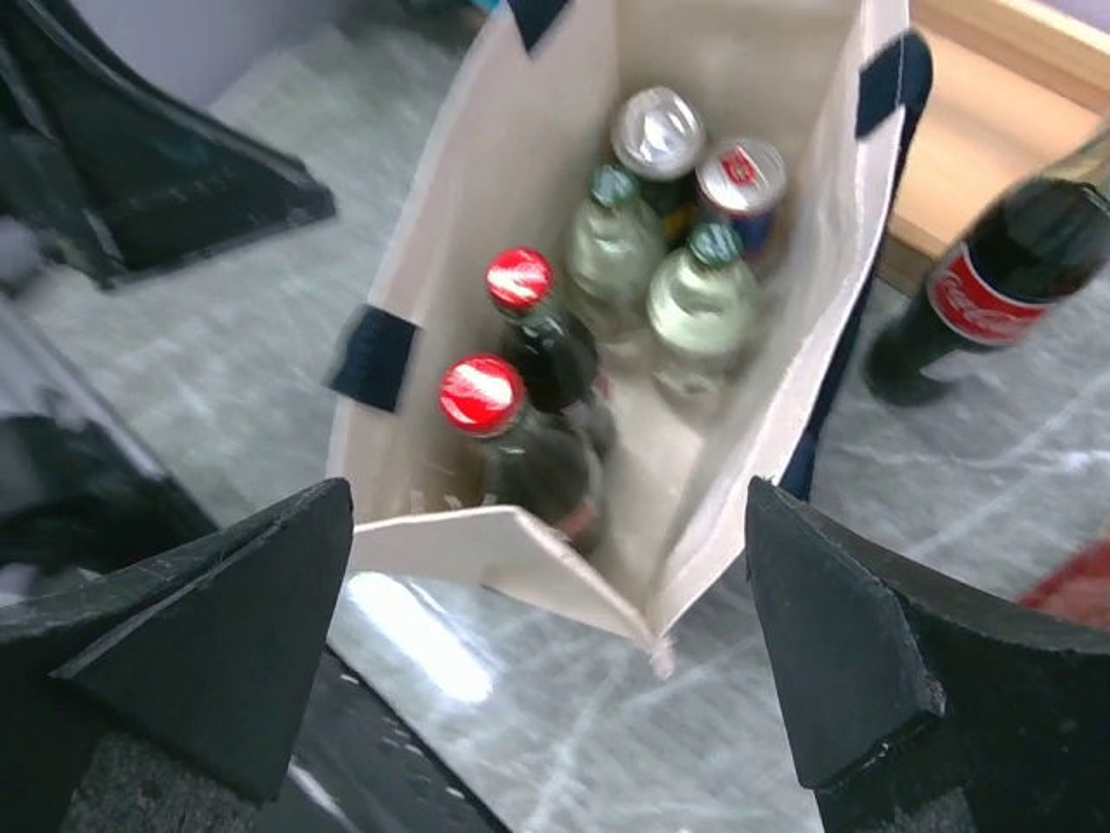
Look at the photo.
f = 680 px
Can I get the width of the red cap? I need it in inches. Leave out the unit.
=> 1.1
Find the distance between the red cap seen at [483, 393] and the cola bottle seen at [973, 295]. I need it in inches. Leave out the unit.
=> 10.8
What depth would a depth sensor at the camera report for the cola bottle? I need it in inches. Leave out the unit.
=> 13.6
